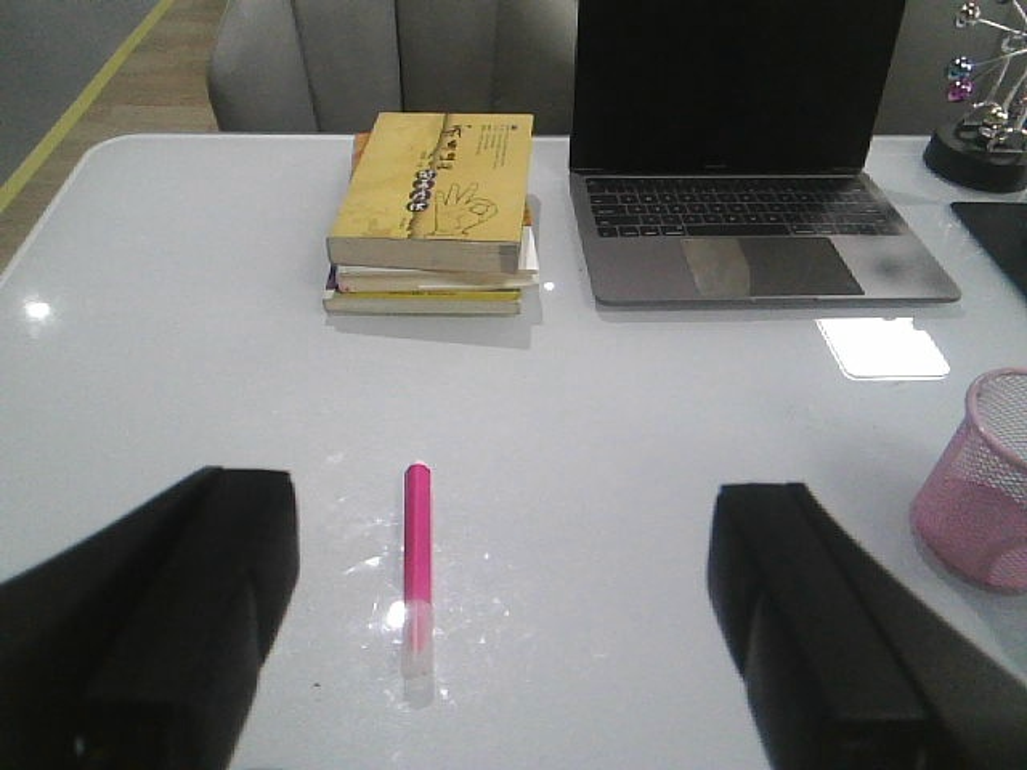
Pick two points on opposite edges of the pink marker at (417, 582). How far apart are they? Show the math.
True size ≈ 12.4 cm
Endpoints: (417, 464), (417, 676)
Apparent size = 676 - 464 = 212 px
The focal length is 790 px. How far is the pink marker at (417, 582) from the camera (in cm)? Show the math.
Depth = focal length * true size / apparent size = 790 * 12.4 / 212 = 46.2 cm
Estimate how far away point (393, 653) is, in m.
0.413
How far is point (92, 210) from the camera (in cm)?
70.7
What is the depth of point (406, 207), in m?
0.614
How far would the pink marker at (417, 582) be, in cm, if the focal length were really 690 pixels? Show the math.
Depth = focal length * true size / apparent size = 690 * 12.4 / 212 = 40.4 cm
